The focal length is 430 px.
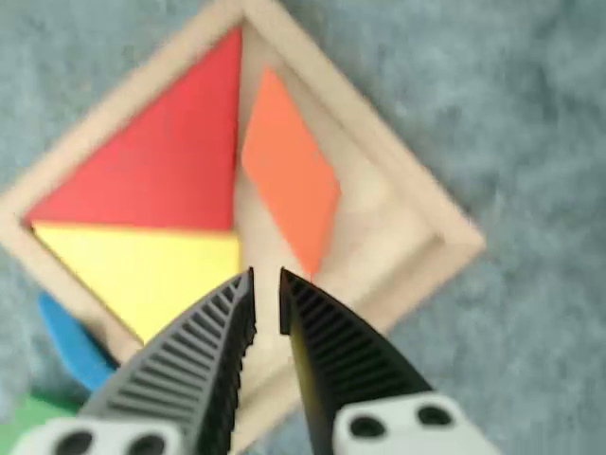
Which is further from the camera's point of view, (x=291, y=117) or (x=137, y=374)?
(x=291, y=117)

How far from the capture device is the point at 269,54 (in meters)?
0.132

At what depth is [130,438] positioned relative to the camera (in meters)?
0.067

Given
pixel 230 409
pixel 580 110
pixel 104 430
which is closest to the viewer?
pixel 104 430

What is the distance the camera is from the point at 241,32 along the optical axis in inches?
5.14

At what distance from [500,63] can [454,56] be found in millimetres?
13

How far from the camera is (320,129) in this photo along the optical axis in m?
0.136

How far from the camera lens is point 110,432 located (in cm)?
6.8

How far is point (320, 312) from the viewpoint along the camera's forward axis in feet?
0.332

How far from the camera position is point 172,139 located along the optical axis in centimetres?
13.2

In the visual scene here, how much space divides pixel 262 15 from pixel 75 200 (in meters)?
0.080

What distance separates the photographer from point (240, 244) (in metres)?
0.141

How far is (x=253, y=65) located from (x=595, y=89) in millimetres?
99

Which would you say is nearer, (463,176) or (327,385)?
(327,385)

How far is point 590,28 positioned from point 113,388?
14.8cm

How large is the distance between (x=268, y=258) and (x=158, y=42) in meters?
0.076

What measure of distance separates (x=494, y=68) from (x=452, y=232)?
4.8 cm

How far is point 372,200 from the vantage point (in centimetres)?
14.0

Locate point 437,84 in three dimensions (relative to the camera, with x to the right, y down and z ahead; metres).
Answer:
(0.042, -0.040, 0.124)

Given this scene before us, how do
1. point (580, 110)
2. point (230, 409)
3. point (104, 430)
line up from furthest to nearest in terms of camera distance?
point (580, 110), point (230, 409), point (104, 430)

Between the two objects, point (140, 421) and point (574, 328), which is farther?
point (574, 328)

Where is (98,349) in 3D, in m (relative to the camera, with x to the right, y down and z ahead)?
(-0.065, 0.042, 0.145)

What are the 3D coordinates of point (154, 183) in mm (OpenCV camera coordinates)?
(-43, -12, 135)
